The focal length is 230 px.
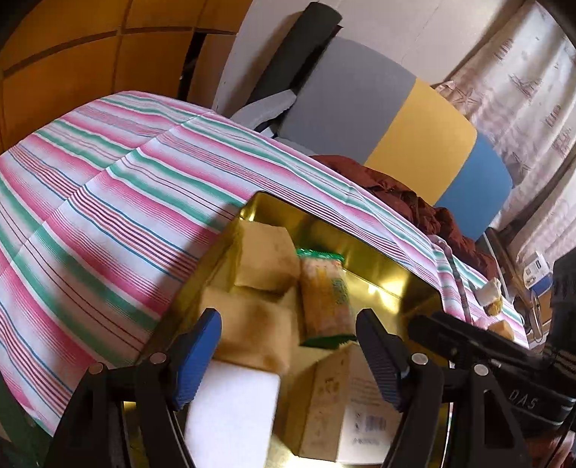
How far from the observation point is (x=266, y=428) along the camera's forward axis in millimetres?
108

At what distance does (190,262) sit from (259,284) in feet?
0.237

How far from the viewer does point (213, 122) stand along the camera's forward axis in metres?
0.403

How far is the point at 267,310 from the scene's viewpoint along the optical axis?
0.158 metres

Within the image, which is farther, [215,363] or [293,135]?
[293,135]

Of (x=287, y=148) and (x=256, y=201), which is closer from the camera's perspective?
(x=256, y=201)

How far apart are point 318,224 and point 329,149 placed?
2.403 feet

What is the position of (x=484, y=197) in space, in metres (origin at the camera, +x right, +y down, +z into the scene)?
(0.946, -0.197, 0.814)

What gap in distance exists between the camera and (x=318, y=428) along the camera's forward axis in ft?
0.411

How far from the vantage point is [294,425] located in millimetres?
144

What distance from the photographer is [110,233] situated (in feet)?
0.616

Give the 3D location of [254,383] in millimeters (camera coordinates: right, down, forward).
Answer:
(-22, 96, 127)

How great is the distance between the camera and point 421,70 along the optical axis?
772 mm

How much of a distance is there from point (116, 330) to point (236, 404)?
0.376ft

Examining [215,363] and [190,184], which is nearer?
[215,363]

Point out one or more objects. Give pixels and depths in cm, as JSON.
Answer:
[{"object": "gold tin", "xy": [392, 266], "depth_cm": 26.2}, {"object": "white block", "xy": [231, 416], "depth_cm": 10.9}, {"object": "cracker packet", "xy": [324, 298], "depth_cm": 22.1}, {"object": "beige carton", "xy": [339, 397], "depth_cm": 13.1}]

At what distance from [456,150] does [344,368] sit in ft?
3.355

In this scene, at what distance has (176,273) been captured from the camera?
0.199 meters
